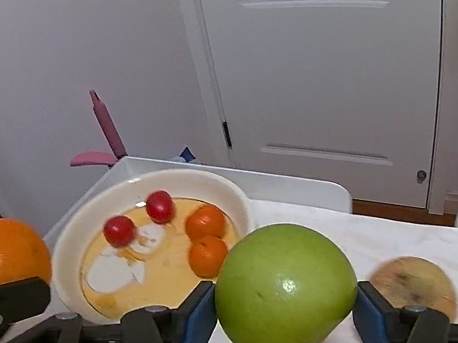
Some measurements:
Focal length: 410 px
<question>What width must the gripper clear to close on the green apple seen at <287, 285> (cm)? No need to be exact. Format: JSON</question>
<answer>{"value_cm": 4}</answer>
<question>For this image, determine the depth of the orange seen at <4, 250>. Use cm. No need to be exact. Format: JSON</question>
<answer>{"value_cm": 16}</answer>
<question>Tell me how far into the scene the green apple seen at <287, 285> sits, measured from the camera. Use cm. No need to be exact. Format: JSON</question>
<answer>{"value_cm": 12}</answer>
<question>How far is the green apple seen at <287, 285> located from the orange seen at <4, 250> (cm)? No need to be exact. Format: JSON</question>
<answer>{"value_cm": 14}</answer>
